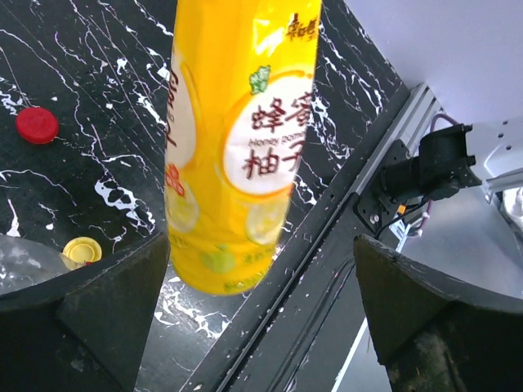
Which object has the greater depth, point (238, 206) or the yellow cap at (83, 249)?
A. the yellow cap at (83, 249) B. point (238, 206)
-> A
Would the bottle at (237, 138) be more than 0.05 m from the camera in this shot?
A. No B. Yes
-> B
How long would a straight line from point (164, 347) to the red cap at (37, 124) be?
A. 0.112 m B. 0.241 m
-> B
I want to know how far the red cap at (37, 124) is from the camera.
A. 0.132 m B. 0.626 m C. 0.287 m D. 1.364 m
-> C
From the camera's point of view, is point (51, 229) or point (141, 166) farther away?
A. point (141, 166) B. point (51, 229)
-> A
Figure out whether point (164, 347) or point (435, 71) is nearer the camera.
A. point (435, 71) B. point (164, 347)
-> B
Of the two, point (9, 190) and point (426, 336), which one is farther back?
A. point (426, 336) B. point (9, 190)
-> B
